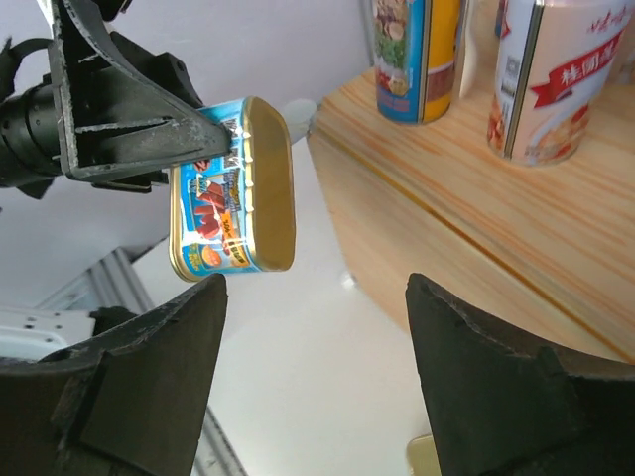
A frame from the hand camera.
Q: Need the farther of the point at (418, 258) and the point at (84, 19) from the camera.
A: the point at (418, 258)
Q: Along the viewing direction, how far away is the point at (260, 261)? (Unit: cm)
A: 19.4 centimeters
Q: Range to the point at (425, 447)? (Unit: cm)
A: 41.4 centimeters
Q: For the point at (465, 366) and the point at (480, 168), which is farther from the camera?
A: the point at (480, 168)
